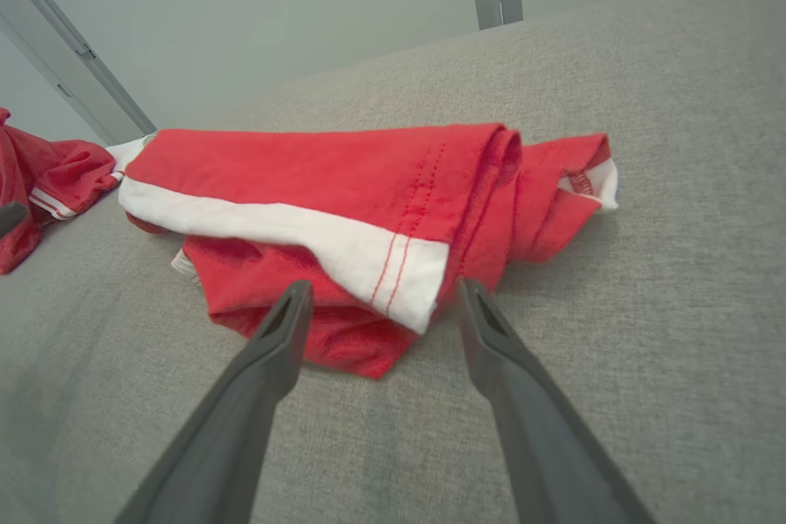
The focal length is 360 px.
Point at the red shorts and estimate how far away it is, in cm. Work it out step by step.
Position in the image: (312, 189)
Edge pixels: (366, 130), (371, 378)
Size in pixels = √((371 − 366)² + (378 − 130)²) = 248 px
Actual size ≈ 10.0 cm
Distance = focal length × actual size ÷ size in pixels = 360 × 10.0 ÷ 248 = 14.5 cm
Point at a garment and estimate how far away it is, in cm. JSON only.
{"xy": [28, 181], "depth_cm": 38.9}
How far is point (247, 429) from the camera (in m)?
0.07
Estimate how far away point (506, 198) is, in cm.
11.6
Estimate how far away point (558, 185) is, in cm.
12.4
